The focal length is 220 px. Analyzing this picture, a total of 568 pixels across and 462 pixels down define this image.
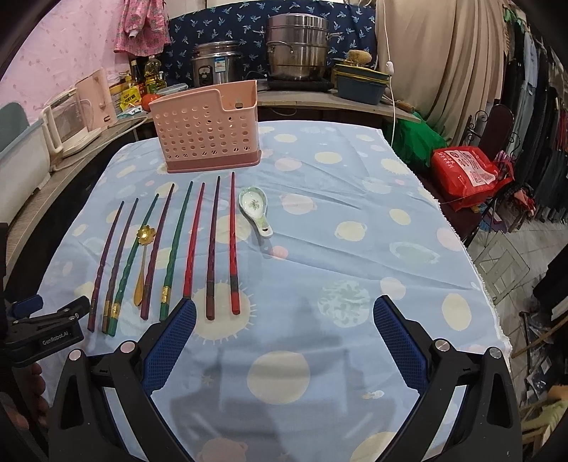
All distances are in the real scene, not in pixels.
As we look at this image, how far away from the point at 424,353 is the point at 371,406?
12.1 centimetres

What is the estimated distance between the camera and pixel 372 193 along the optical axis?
318mm

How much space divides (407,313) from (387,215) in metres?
0.145

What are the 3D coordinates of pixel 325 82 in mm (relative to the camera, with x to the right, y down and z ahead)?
(171, -667, 759)

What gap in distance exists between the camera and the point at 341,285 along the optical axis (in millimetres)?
213

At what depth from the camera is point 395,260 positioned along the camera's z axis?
0.234m

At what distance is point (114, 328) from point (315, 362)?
0.208m

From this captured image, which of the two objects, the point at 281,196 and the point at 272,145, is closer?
the point at 281,196

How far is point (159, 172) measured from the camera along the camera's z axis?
14.82 inches

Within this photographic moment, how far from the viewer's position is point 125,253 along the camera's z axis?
9.39 inches

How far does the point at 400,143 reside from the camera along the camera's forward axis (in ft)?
2.698

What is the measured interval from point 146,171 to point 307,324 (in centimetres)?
43.2

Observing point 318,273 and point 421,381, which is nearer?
point 421,381

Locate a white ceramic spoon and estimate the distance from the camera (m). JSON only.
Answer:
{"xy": [254, 211], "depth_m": 0.285}

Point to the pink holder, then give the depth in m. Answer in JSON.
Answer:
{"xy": [208, 130], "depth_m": 0.316}

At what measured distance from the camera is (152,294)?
0.203 metres

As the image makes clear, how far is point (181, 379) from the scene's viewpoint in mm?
147

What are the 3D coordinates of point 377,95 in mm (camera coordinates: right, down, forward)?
(354, -551, 660)

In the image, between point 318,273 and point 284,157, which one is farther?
point 284,157
